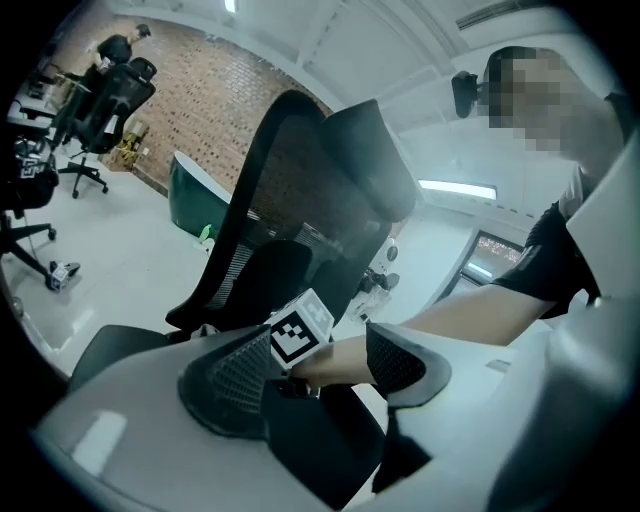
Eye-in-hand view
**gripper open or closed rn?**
open

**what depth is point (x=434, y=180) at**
Its depth is about 178.0 centimeters.

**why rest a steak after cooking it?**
Resting lets the juices settle so less runs out when you cut it.

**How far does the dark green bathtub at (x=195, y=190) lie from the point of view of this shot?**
Close to 116.8 centimeters.

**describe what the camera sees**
A fisheye view of a bright office with a brick wall, black mesh office chairs, a green tub, a person with a blurred face reaching in near a cube with a black-and-white marker, and another person in the back left.

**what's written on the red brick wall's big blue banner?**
no blue banner there, just bare brick

